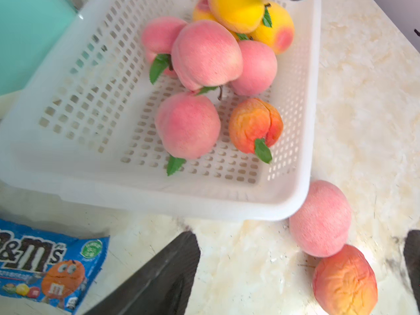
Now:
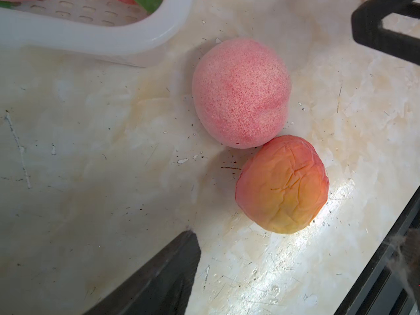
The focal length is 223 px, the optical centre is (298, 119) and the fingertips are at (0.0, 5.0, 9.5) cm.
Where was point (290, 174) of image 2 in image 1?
[356, 282]
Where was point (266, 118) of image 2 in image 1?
[338, 241]
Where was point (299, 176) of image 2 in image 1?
[362, 284]
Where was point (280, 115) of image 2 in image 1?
[345, 236]
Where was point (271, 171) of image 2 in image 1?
[343, 278]
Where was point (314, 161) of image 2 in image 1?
[369, 272]
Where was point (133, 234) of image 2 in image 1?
out of view
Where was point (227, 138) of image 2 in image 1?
[313, 252]
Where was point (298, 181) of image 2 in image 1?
[361, 287]
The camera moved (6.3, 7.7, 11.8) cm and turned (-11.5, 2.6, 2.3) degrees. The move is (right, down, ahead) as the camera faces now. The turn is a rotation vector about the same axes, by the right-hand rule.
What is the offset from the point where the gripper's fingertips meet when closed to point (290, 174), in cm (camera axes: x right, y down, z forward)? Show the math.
Match in image 1: (356, 282)
Lens distortion: small
Without the rotation = (356, 282) rotated by (11.5, -2.6, -2.3) degrees = (344, 218)
Shift in x = 344 - 290 = 54 px
Pixels from centre = 344 - 298 = 46 px
Depth = (focal length * move right - pixels from centre * move ahead) / shift = (223 * 6.3 - 46 * 11.8) / 54 = (1404.9 - 542.8) / 54 = 862.1 / 54 = 16.0 cm
Right of the camera: about -0.5 cm
Down from the camera: about 3.7 cm
From the fingertips = (right, down, depth) - fingertips = (-0.5, 3.7, 16.0) - (0.0, 5.0, 9.5) = (-0.5, -1.3, 6.5) cm
Is that point where the fingertips would close? no
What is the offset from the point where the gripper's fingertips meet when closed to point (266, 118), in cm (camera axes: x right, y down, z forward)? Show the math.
Match in image 1: (338, 241)
Lens distortion: small, but non-square pixels can throw off triangulation
Estimated depth: about 16.2 cm
Right of the camera = (x - centre x) * depth / focal length = (266 - 298) * 16.2 / 223 = -2.3 cm
Down from the camera = (y - centre y) * depth / focal length = (118 - 119) * 16.2 / 223 = -0.1 cm
From the fingertips = (right, down, depth) - fingertips = (-2.3, -0.1, 16.2) - (0.0, 5.0, 9.5) = (-2.3, -5.1, 6.7) cm
Is that point where the fingertips would close? no
